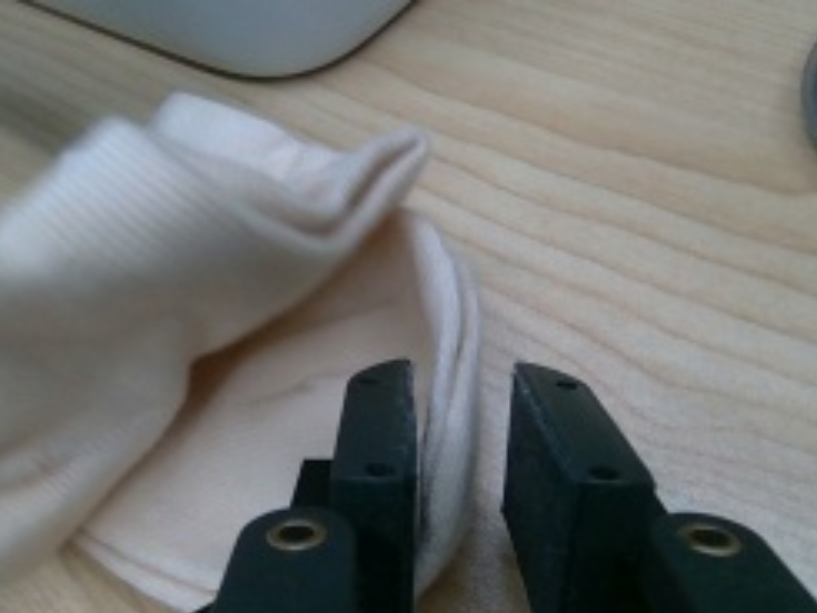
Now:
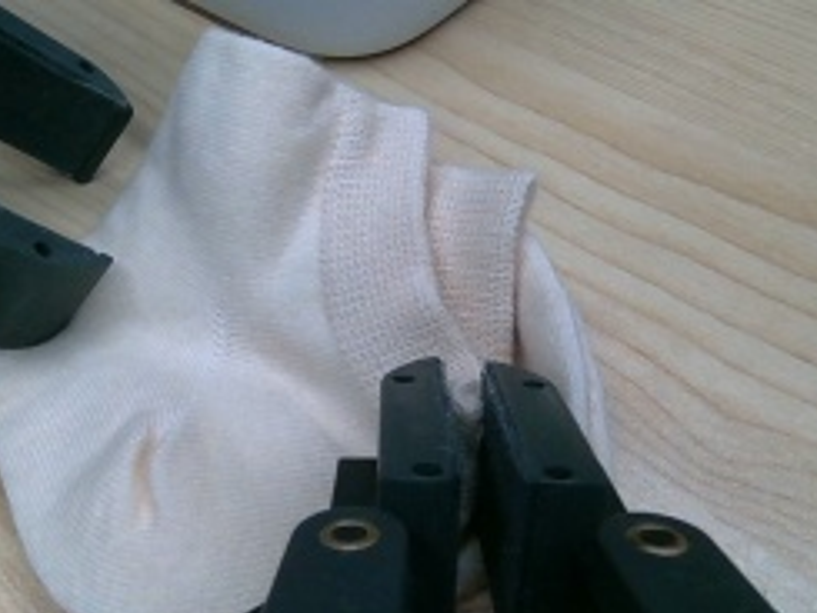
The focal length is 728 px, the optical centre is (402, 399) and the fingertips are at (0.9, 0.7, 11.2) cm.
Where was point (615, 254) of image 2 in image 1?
[551, 235]
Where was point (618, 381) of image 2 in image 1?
[555, 359]
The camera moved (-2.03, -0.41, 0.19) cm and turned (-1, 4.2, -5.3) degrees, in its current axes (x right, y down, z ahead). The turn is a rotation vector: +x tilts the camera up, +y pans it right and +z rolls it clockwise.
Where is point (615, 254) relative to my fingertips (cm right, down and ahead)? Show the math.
In image 1: (551, 235)
Lens distortion: small
Without the rotation = (551, 235) rotated by (1, -4.2, 5.3) degrees = (512, 236)
Shift in x = 512 - 615 = -103 px
Pixels from centre = 512 - 402 = 110 px
Depth = (focal length · move right - pixels from centre · move ahead) / shift = (728 · (-2.03) - 110 · 0.19) / (-103) = (-1477.84 - 20.9) / (-103) = -1498.74 / (-103) = 14.6 cm
Right of the camera = (x - centre x) · depth / focal length = (615 - 402) · 14.6 / 728 = 4.3 cm
Down from the camera = (y - centre y) · depth / focal length = (254 - 399) · 14.6 / 728 = -2.9 cm
Offset = (right, down, depth) - fingertips = (4.3, -2.9, 14.6) - (0.9, 0.7, 11.2) = (3.4, -3.6, 3.4) cm
Between the fingers? no
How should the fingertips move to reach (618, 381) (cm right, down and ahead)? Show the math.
In image 1: (555, 359)
Lens distortion: small
Without the rotation = (555, 359) rotated by (1, -4.2, 5.3) degrees = (504, 359)
Shift in x = 504 - 618 = -114 px
Pixels from centre = 504 - 402 = 102 px
Depth = (focal length · move right - pixels from centre · move ahead) / shift = (728 · (-2.03) - 102 · 0.19) / (-114) = (-1477.84 - 19.38) / (-114) = -1497.22 / (-114) = 13.1 cm
Right of the camera = (x - centre x) · depth / focal length = (618 - 402) · 13.1 / 728 = 3.9 cm
Down from the camera = (y - centre y) · depth / focal length = (381 - 399) · 13.1 / 728 = -0.3 cm
Offset = (right, down, depth) - fingertips = (3.9, -0.3, 13.1) - (0.9, 0.7, 11.2) = (3.0, -1.0, 1.9) cm
Between the fingers? no
